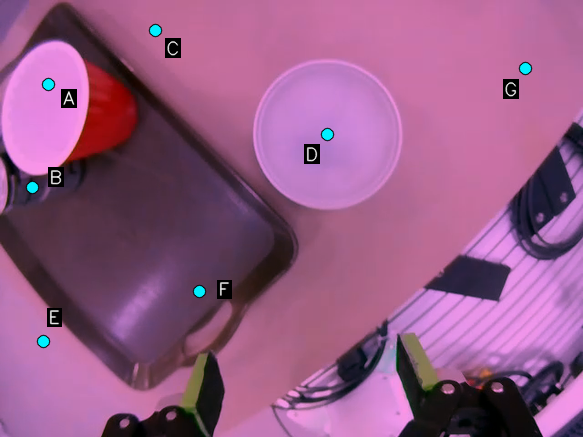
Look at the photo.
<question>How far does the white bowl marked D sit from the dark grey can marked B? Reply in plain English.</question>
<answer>About 26.1 cm.</answer>
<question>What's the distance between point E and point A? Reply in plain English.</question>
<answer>That's roughly 39.0 cm.</answer>
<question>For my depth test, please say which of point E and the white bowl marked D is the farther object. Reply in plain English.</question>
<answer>My answer is point E.</answer>
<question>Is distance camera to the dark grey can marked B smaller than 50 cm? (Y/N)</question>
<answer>Y</answer>
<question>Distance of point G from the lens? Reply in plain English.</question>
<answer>Its depth is about 24.8 cm.</answer>
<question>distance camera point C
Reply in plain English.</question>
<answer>Maybe 24.7 cm.</answer>
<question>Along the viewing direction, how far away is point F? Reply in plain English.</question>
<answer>Maybe 32.6 cm.</answer>
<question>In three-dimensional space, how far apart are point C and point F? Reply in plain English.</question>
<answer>Approximately 26.5 cm.</answer>
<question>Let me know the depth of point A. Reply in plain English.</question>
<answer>Around 16.0 cm.</answer>
